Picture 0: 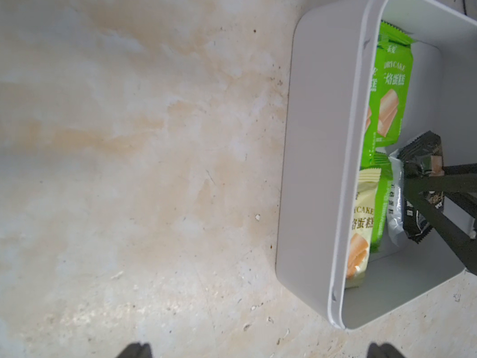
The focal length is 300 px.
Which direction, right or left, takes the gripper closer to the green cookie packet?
right

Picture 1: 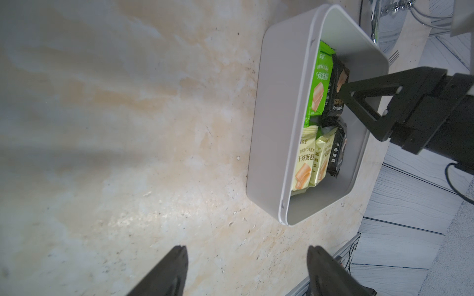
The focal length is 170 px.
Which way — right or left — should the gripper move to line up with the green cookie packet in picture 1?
right

